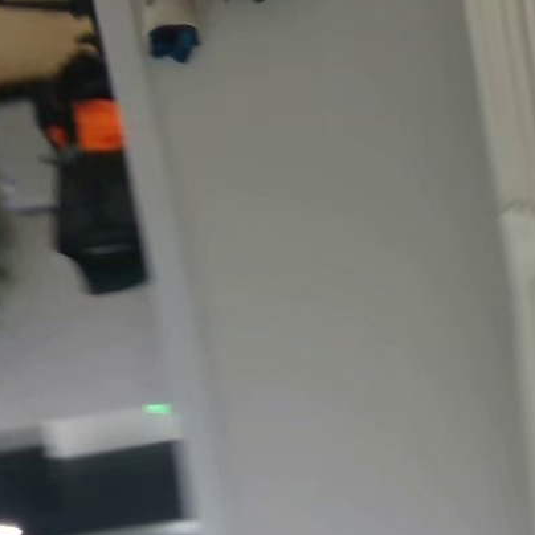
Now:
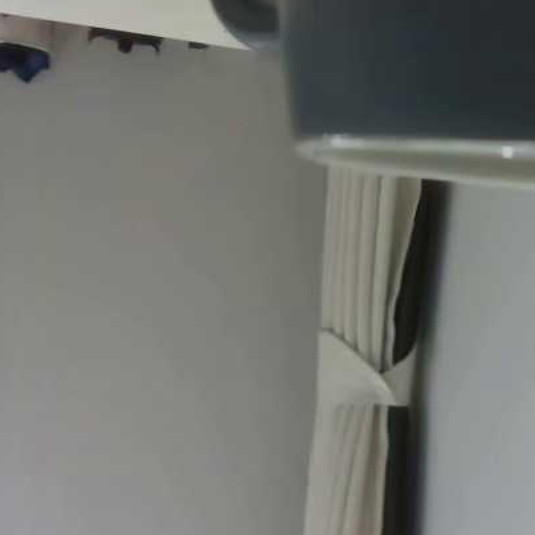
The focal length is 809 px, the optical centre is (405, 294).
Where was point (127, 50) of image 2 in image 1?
[262, 0]
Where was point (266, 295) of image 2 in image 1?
[444, 202]
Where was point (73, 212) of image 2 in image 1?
[252, 169]
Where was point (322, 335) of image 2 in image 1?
[503, 216]
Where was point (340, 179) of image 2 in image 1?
[485, 45]
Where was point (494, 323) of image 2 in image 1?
out of view
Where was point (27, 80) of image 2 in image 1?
[183, 60]
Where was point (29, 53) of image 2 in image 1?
[178, 31]
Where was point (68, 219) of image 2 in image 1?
[249, 176]
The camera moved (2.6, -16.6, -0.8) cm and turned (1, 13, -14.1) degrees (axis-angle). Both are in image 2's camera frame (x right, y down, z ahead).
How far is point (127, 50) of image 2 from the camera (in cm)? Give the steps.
Match in image 1: (262, 0)
Lens distortion: small
With the camera's turn undone = (262, 0) rotated by (-1, -13, 14.1) degrees = (146, -51)
Parallax in y = -51 - 50 = -101 px
Pixels from centre = -51 - 294 = -345 px
Depth = (focal length * move down - pixels from centre * move ahead) / parallax = (809 * (-16.6) - (-345) * (-0.8)) / (-101) = (-13429.4 - 276) / (-101) = -13705.4 / (-101) = 135.7 cm
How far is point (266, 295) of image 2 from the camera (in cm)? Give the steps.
Match in image 1: (444, 202)
Lens distortion: small
With the camera's turn undone = (444, 202) rotated by (-1, -13, 14.1) degrees = (281, 205)
Parallax in y = 205 - 295 = -90 px
Pixels from centre = 205 - 294 = -89 px
Depth = (focal length * move down - pixels from centre * move ahead) / parallax = (809 * (-16.6) - (-89) * (-0.8)) / (-90) = (-13429.4 - 71.2) / (-90) = -13500.6 / (-90) = 150.0 cm
